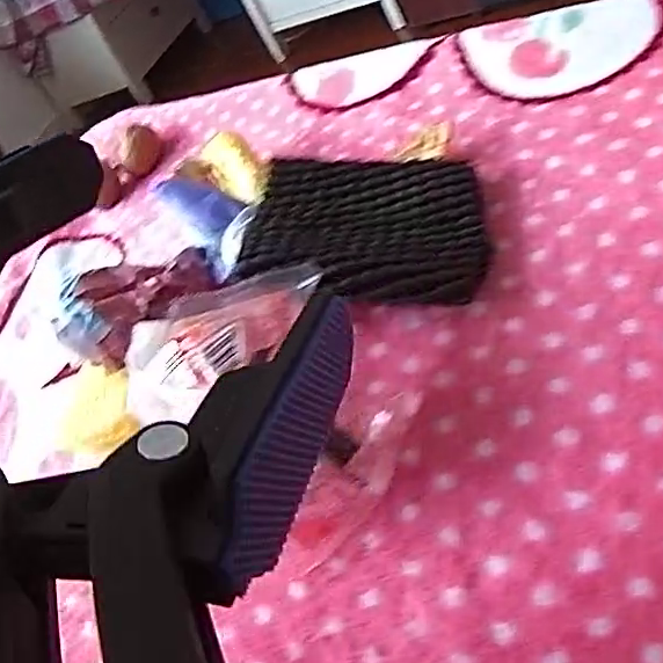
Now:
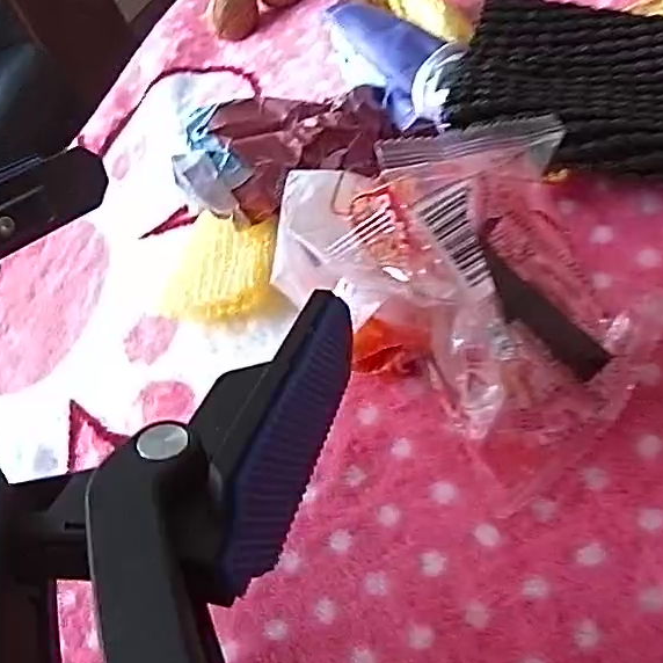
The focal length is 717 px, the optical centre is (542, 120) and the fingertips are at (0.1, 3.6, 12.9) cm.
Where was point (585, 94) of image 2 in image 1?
[346, 239]
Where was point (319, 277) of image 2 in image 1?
[158, 405]
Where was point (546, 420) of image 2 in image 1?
[321, 499]
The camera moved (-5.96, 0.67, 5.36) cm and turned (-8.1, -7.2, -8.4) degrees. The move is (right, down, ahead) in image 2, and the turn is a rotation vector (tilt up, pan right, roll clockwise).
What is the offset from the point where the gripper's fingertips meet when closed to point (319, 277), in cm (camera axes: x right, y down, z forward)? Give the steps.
Match in image 1: (158, 405)
Lens distortion: too large to triangulate
Depth by eye ≈ 19.7 cm
Right of the camera ≈ -6.5 cm
Down from the camera ≈ 4.6 cm
Offset = (right, down, depth) − fingertips = (-6.5, 4.6, 19.7) − (0.1, 3.6, 12.9) = (-6.6, 1.0, 6.8) cm
Would the fingertips close on that exact spot? no
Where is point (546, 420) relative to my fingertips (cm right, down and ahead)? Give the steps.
Match in image 1: (321, 499)
Lens distortion: too large to triangulate
Depth by eye ≈ 16.4 cm
Right of the camera ≈ 0.1 cm
Down from the camera ≈ 7.3 cm
Offset = (right, down, depth) − fingertips = (0.1, 7.3, 16.4) − (0.1, 3.6, 12.9) = (0.0, 3.7, 3.5) cm
Would the fingertips close on that exact spot? no
